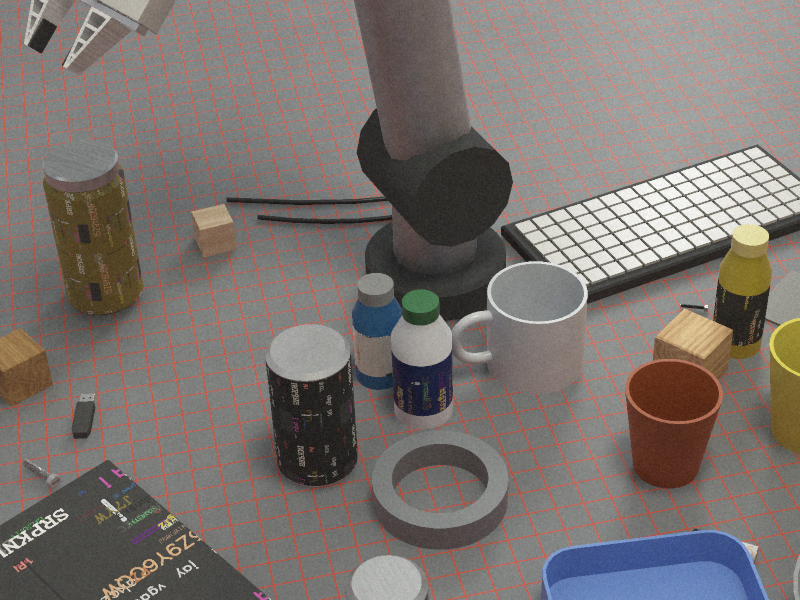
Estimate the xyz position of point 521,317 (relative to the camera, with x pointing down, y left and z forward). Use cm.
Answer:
(1.6, -10.8, 136.5)

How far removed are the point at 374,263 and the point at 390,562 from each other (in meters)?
0.46

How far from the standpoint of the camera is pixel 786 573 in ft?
3.78

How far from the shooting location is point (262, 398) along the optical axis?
132.1cm

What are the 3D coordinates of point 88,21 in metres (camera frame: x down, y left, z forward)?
(-0.202, 0.225, 1.113)

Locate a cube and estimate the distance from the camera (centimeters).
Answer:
[214, 230], 146.6 centimeters

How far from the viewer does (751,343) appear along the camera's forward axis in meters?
1.33

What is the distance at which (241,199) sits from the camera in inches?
60.88

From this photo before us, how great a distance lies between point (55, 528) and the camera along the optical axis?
1.18 metres

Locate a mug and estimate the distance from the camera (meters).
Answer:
(531,343), 1.280 meters

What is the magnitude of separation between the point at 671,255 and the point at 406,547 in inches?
16.60

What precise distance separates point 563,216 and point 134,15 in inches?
21.07

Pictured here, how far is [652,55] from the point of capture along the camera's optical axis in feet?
5.75

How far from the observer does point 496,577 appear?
1.16 meters

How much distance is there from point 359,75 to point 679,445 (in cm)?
71.3

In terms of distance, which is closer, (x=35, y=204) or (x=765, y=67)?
(x=35, y=204)

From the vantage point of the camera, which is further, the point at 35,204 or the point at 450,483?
the point at 35,204

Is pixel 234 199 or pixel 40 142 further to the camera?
pixel 40 142

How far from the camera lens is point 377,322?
1280 millimetres
